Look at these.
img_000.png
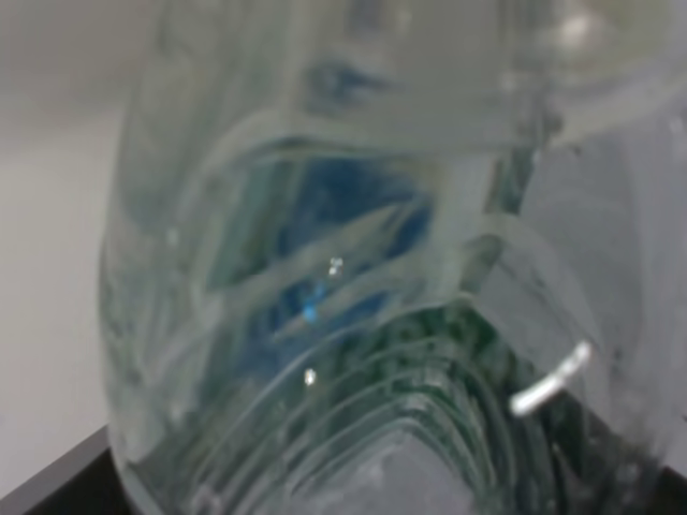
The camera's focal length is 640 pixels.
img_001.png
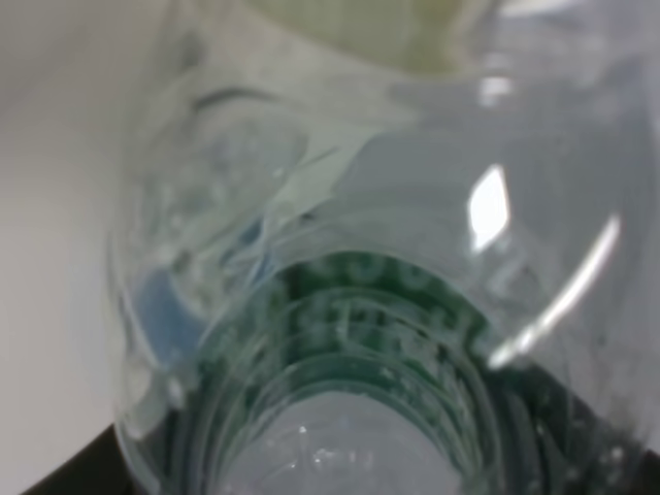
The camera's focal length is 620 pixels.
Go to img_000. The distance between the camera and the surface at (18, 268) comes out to 0.244 meters.
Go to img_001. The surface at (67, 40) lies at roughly 0.247 meters from the camera.
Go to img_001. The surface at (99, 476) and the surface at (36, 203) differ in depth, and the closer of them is the surface at (99, 476).
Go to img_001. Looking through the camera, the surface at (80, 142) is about 0.271 meters away.
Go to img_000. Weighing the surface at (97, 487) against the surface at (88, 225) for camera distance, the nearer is the surface at (97, 487).
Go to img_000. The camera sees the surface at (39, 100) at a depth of 0.211 meters.
